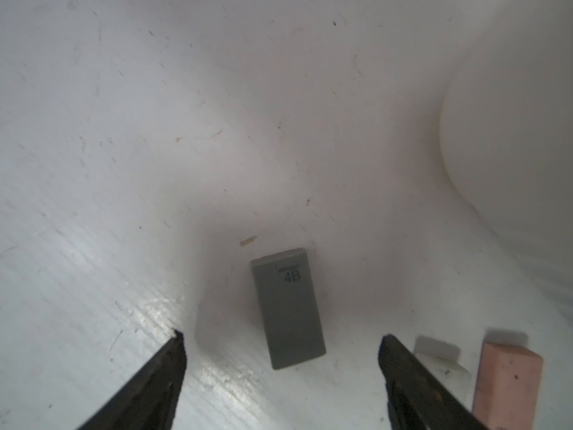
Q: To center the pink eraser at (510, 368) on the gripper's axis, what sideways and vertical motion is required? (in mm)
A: The gripper should go 111 millimeters right and 27 millimeters down.
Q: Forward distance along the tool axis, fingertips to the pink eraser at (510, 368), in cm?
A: 0.8 centimeters more.
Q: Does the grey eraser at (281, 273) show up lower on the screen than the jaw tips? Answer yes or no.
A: No.
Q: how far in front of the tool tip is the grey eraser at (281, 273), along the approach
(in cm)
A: Close to 1.7 centimeters.
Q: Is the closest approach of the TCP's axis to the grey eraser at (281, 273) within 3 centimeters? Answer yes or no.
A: Yes
